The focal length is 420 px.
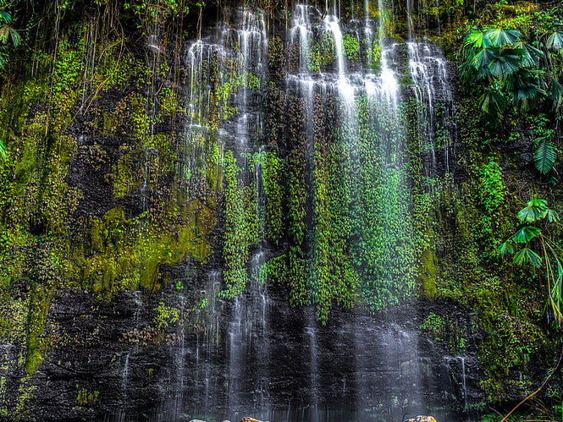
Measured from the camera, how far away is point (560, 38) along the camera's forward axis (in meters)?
7.26

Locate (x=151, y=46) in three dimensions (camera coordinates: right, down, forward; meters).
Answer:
(-2.29, -2.88, 7.32)

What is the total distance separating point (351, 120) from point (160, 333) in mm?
4647

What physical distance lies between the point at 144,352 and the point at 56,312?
1360 mm

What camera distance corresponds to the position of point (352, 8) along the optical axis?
8317 millimetres

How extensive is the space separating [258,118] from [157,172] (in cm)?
196

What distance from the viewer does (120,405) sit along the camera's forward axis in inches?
221

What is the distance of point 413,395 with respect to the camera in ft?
20.5

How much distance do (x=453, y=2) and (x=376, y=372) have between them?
7.21 metres

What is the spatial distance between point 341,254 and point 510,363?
3012 millimetres

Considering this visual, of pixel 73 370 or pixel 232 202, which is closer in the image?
pixel 73 370

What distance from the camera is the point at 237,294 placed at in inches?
250

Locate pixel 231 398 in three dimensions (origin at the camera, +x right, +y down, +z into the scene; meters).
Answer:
(-0.72, 2.69, 5.90)

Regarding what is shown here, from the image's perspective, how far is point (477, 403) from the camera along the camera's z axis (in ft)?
20.7

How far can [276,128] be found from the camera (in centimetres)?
718

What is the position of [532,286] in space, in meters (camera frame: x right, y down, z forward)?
(4.01, 1.22, 6.85)

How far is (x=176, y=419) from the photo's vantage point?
5696mm

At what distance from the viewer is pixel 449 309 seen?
21.8ft

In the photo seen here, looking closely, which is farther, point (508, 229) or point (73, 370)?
point (508, 229)

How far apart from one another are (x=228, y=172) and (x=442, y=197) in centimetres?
363

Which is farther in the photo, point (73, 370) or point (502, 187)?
point (502, 187)
